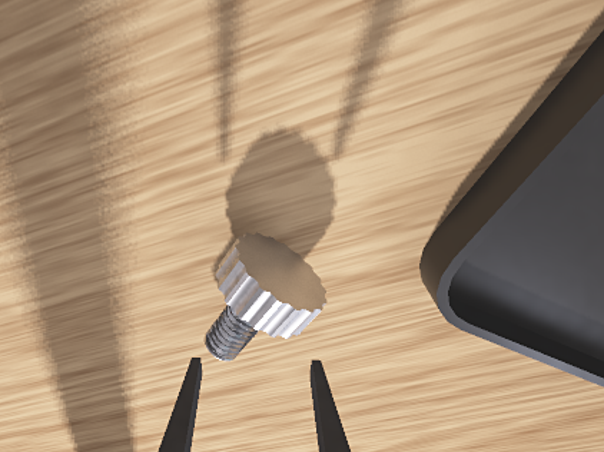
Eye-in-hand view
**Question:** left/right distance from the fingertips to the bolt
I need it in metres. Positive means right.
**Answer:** +0.002

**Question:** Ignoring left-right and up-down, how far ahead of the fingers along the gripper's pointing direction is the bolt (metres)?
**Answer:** 0.015

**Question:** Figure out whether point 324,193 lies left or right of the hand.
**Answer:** right

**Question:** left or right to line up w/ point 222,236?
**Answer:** left

